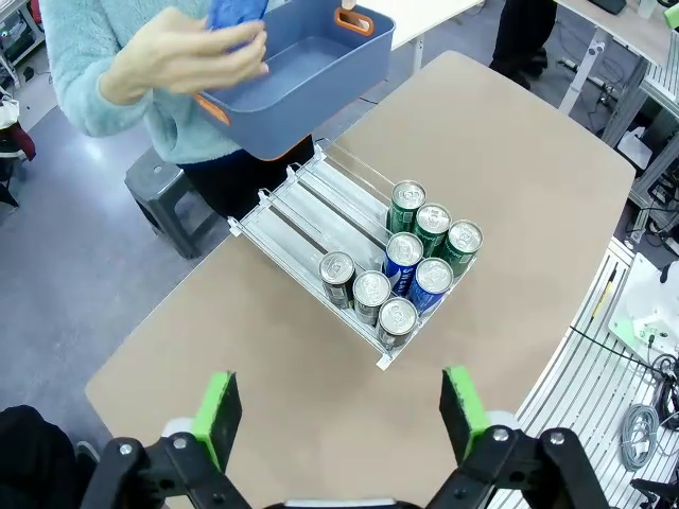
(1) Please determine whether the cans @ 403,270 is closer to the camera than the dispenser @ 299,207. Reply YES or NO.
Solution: YES
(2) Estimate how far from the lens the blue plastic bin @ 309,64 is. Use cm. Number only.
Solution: 57.6
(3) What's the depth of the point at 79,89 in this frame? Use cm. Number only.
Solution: 38.2
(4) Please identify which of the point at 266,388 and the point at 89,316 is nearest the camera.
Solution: point at 266,388
